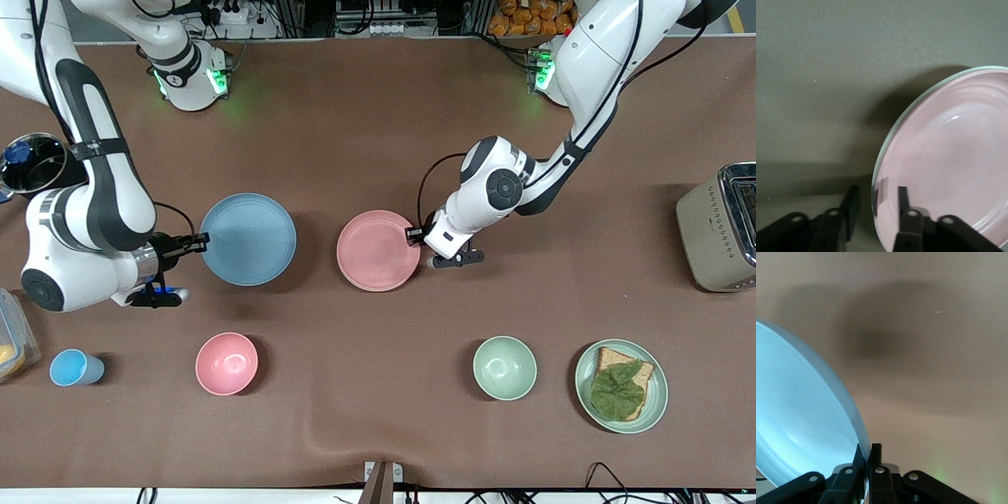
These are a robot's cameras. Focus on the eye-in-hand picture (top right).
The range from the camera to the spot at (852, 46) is 14.3 cm.
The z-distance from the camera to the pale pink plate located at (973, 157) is 18.0 cm.
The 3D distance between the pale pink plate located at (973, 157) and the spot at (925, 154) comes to 5.0 cm.
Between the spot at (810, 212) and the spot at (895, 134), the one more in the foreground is the spot at (895, 134).
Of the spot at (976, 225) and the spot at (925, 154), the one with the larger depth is the spot at (976, 225).
